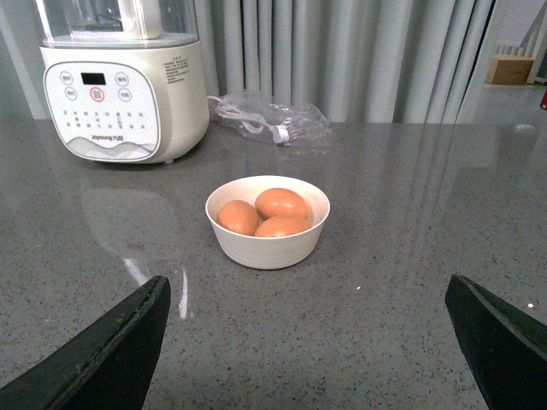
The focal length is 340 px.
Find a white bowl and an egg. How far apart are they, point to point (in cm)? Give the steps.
White bowl: at (249, 251), depth: about 29.5 cm
Egg: at (238, 217), depth: about 31.7 cm
Offset across the image: about 3.2 cm
Depth offset = 31.7 - 29.5 = 2.2 cm
Distance = sqrt(offset across the image^2 + depth offset^2) = sqrt(3.2^2 + 2.2^2) = 3.9 cm
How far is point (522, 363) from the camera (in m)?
0.072
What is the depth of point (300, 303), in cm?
28.1
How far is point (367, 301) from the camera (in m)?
0.284
